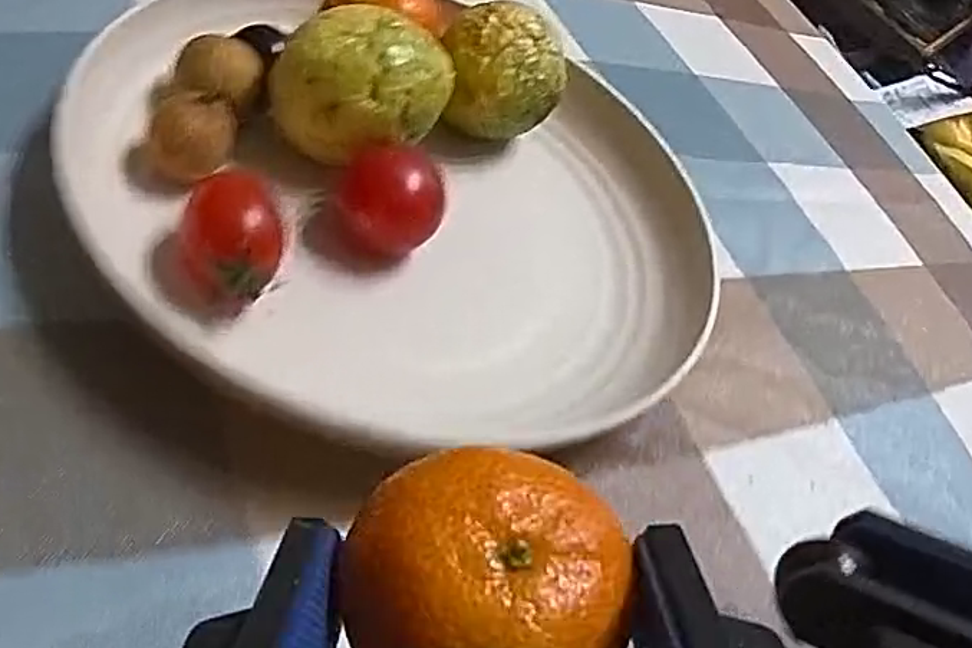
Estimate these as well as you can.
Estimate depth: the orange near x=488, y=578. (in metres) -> Approx. 0.104 metres
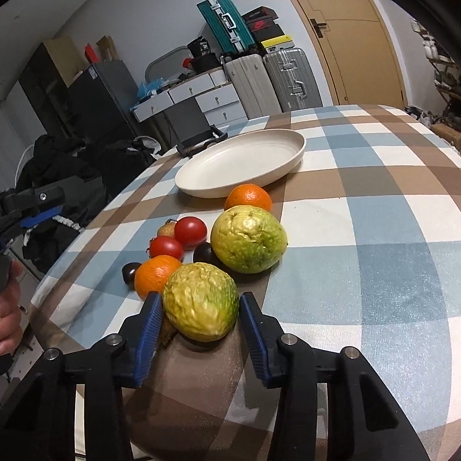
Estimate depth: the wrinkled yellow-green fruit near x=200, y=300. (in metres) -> Approx. 0.102 metres
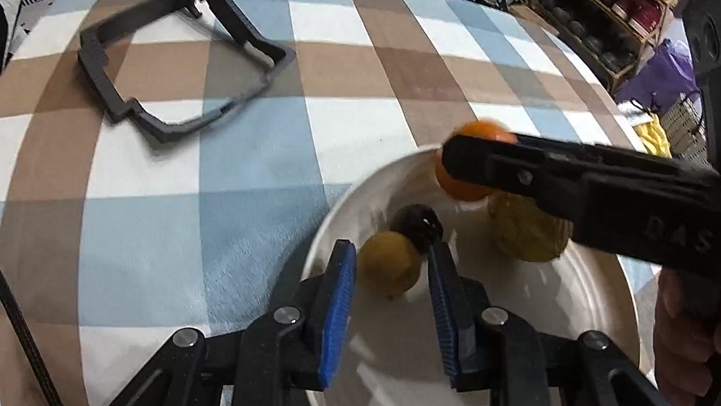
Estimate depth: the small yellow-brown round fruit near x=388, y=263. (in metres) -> Approx. 0.132 metres
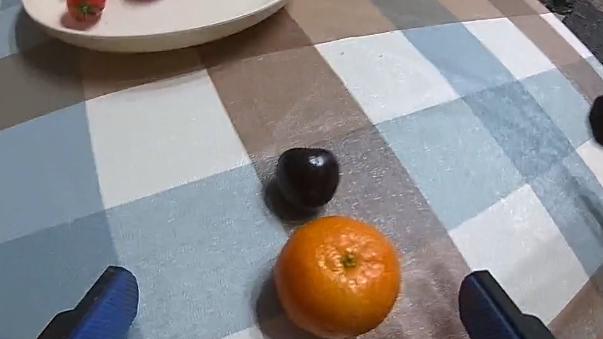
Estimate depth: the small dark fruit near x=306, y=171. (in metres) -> Approx. 0.147 metres
